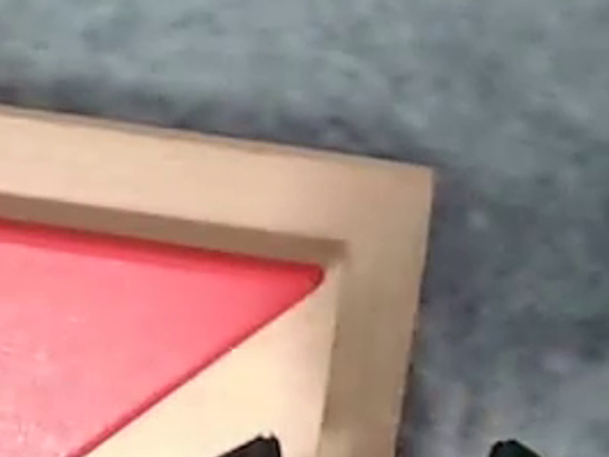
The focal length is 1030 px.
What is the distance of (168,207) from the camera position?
13.8 centimetres

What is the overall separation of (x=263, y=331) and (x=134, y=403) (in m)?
0.020

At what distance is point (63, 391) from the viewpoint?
0.141 m

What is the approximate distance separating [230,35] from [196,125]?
1.3 centimetres

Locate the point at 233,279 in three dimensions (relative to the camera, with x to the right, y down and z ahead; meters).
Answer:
(-0.009, 0.007, 0.137)

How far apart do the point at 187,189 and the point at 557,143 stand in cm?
4.9

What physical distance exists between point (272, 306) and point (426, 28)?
0.042m

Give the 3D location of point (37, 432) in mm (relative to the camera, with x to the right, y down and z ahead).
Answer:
(-37, 28, 143)

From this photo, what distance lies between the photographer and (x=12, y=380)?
0.142 m

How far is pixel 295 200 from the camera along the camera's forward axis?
13.6 cm

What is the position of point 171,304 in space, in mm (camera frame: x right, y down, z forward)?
(-18, 10, 138)

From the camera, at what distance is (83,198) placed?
13.9 cm

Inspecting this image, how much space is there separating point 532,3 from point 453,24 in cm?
1.0

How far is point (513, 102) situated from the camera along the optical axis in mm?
137

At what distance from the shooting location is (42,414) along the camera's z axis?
0.467ft

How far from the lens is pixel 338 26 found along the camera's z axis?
5.46 inches

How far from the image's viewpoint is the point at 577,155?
137 mm

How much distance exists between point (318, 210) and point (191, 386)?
0.105ft
